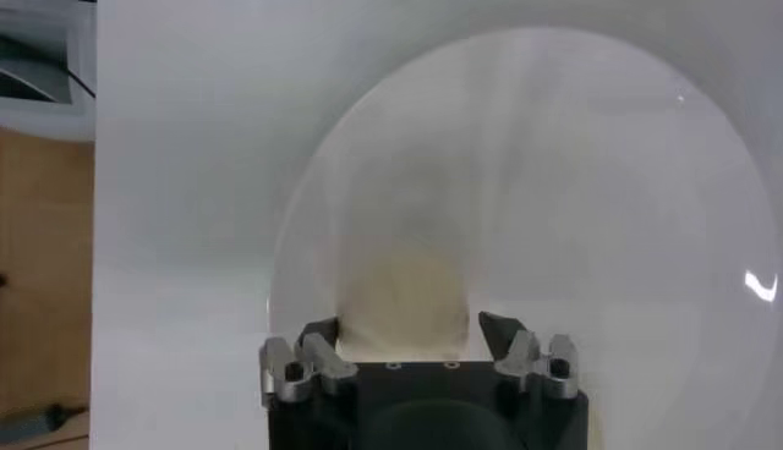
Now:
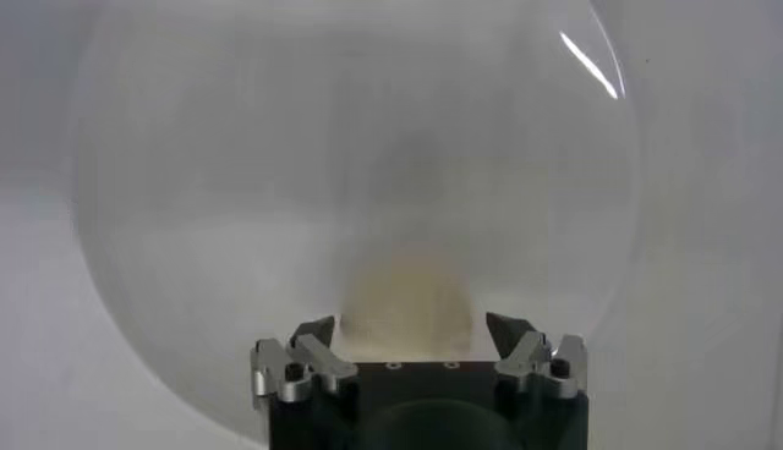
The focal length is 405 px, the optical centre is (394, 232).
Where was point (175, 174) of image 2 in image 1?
[347, 286]
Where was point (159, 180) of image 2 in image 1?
[334, 291]
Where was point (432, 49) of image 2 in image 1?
[581, 178]
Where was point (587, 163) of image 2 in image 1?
[723, 289]
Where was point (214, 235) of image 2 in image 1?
hidden
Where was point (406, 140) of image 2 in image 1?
[549, 259]
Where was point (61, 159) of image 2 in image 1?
[252, 266]
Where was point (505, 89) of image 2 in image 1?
[646, 216]
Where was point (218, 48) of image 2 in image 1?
[395, 177]
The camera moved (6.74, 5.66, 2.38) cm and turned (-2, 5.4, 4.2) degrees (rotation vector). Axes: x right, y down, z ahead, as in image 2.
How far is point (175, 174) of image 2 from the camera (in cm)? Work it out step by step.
Match in image 1: (347, 286)
Lens distortion: small
Corrected for the turn = (347, 286) rotated by (2, -5.4, -4.2) degrees = (312, 277)
Shift in x = 312 - 175 = 137 px
Pixels from centre = 312 - 394 = -82 px
Depth = (focal length × move right - pixels from centre × move ahead) / shift = (405 × 6.74 - (-82) × 2.38) / 137 = (2729.7 - (-195.16)) / 137 = 2924.86 / 137 = 21.3 cm
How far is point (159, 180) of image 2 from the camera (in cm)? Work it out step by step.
Match in image 1: (334, 291)
Lens distortion: small
Corrected for the turn = (334, 291) rotated by (2, -5.4, -4.2) degrees = (299, 283)
Shift in x = 299 - 159 = 140 px
Pixels from centre = 299 - 394 = -95 px
Depth = (focal length × move right - pixels from centre × move ahead) / shift = (405 × 6.74 - (-95) × 2.38) / 140 = (2729.7 - (-226.1)) / 140 = 2955.8 / 140 = 21.1 cm
